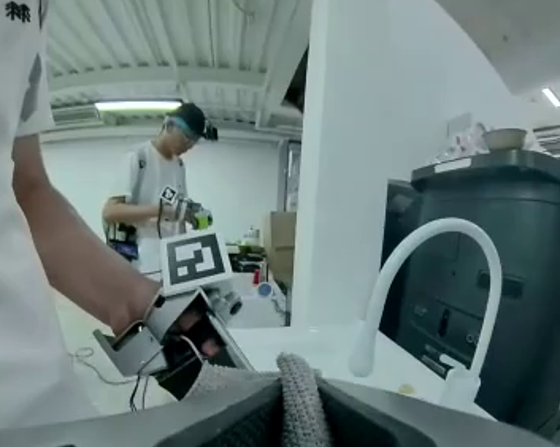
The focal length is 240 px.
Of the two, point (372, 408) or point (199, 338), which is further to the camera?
point (199, 338)

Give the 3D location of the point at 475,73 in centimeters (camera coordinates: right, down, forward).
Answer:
(195.2, -166.3, 188.2)

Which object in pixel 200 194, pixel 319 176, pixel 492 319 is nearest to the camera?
pixel 492 319

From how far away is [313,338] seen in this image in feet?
2.09

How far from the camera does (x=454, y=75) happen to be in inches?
71.73

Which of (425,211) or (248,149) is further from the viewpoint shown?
(248,149)

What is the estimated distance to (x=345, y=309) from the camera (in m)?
0.71

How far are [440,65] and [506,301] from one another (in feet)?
7.78

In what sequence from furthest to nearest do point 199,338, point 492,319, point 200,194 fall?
1. point 200,194
2. point 492,319
3. point 199,338

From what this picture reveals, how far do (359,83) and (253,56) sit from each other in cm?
233.2

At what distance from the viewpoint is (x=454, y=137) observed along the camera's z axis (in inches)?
25.34

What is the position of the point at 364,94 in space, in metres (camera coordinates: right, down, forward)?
(0.255, -0.416, 0.702)

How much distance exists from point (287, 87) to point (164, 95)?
1.62 meters

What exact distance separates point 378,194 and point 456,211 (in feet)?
0.79

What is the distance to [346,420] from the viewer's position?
0.06m

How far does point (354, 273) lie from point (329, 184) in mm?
284

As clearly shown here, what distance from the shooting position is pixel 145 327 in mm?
190

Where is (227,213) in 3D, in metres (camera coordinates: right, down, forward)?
(-0.778, -0.162, 3.570)

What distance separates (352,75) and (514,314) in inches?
31.72

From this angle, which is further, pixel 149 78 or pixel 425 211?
pixel 149 78

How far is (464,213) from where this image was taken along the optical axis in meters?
0.57

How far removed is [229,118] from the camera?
3.63 m

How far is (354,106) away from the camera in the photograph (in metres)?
0.70
